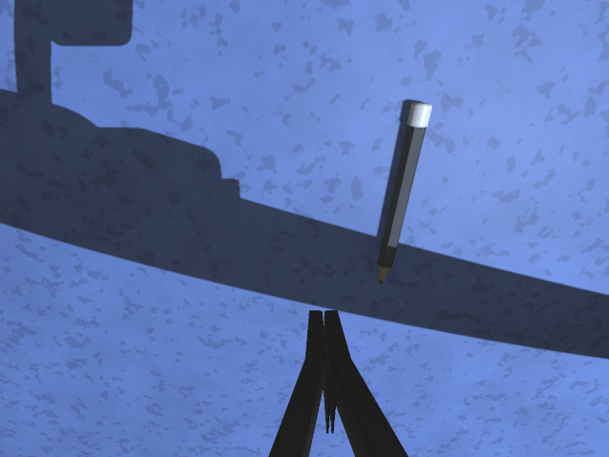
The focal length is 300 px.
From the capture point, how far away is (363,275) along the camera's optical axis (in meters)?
0.22

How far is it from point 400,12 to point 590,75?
0.356 ft

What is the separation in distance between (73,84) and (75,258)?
118 millimetres

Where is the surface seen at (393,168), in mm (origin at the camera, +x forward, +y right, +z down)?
(184, 54, -37)

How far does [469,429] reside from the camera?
29.9 cm

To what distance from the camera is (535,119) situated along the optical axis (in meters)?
0.17

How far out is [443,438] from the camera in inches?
12.04

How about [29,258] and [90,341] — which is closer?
[29,258]

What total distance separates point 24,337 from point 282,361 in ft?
0.71

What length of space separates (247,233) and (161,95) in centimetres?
9.5

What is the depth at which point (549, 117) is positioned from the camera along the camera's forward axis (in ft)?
0.56

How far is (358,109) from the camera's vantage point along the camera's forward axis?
17.0 centimetres

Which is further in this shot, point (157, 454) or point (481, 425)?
point (157, 454)

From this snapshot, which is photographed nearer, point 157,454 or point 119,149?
point 119,149

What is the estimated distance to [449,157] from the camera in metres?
0.18

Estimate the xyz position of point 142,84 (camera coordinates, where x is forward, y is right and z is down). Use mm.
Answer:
(165, -89, -79)

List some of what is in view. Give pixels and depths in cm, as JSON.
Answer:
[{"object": "pencil", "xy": [402, 185], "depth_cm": 17.8}]

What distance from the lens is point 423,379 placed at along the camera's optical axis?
267mm
